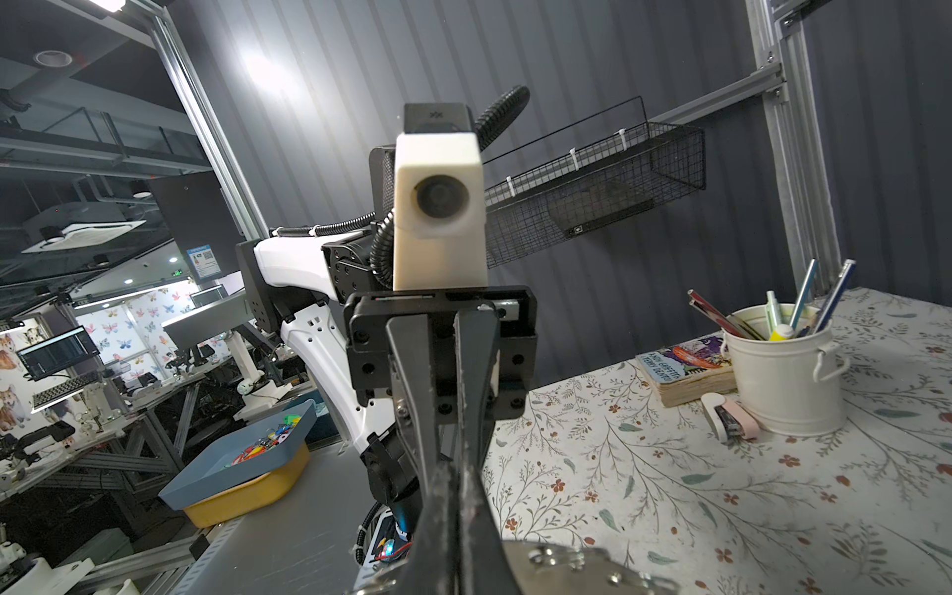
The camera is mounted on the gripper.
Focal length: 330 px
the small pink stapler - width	46 millimetres.
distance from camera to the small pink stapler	403 millimetres.
